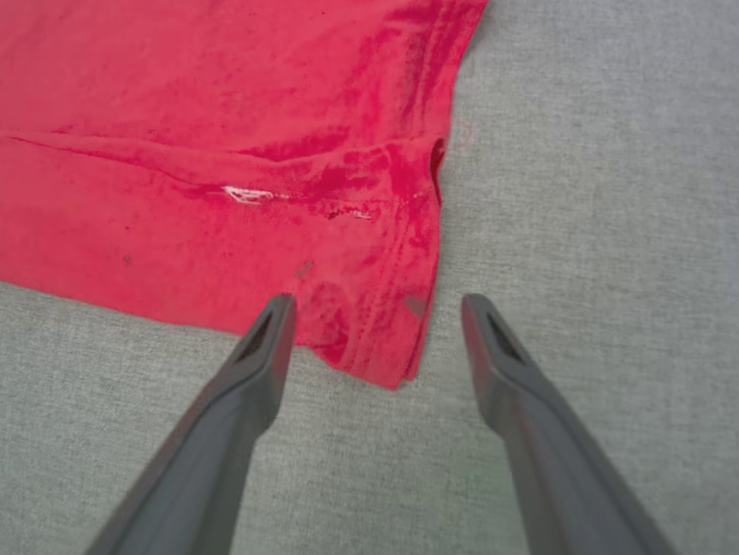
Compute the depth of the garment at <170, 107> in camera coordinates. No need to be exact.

19 cm

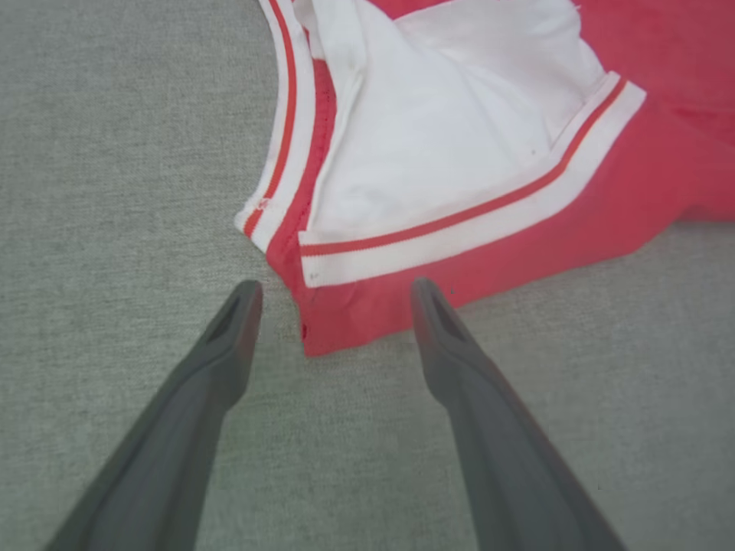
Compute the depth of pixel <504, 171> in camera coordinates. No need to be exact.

14 cm

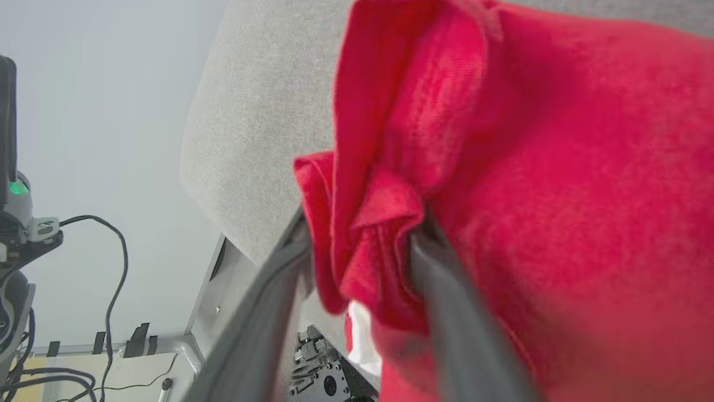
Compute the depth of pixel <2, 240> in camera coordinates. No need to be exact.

18 cm

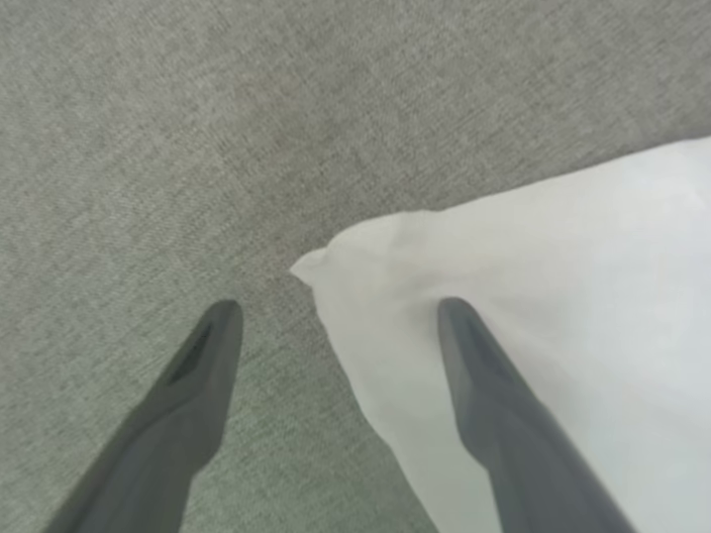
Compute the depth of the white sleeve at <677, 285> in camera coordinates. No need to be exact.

11 cm

